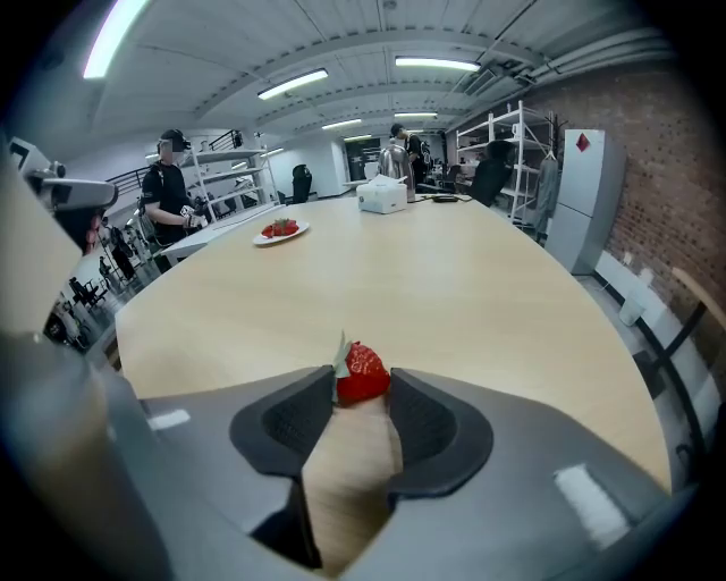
Checking point column 273, row 345 against the red strawberry at pixel column 362, row 372, the one with less depth is the red strawberry at pixel column 362, row 372.
Checking point column 499, row 379 against point column 293, row 333, the one with less depth is point column 499, row 379.
Checking point column 263, row 246 against point column 239, row 347, the one with less depth is point column 239, row 347.
Checking point column 382, row 133 against point column 391, row 178, the one with less depth is point column 391, row 178.
